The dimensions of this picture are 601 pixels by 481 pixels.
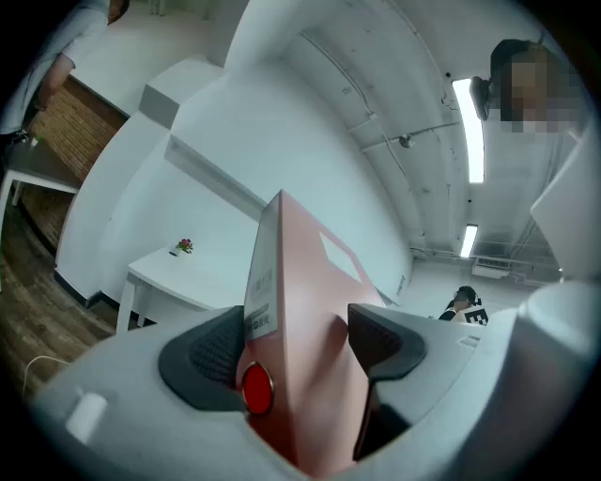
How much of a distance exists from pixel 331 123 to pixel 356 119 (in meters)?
0.391

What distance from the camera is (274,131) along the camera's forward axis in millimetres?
1187

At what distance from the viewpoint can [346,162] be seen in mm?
1791

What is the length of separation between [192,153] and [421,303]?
19.031 ft

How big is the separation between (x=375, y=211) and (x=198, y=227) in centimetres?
251.3

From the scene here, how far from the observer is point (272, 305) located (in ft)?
0.241

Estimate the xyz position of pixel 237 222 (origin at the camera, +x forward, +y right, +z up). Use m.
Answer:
(1.233, -0.581, 0.150)

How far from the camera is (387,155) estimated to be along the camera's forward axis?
1.839 metres

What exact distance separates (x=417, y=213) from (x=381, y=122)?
1930 millimetres

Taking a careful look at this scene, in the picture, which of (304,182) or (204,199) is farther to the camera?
(304,182)

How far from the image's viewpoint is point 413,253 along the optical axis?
12.605 feet

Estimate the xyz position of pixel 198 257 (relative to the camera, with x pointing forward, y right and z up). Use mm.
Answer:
(1057, -871, -166)

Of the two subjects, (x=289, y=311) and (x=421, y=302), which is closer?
(x=289, y=311)

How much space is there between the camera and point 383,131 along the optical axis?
1486 millimetres

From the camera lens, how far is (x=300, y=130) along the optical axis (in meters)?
1.349

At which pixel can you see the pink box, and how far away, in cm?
[301,347], 6.0 cm

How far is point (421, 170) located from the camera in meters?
1.765

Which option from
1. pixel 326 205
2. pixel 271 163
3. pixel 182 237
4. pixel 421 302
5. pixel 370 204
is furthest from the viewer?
pixel 421 302
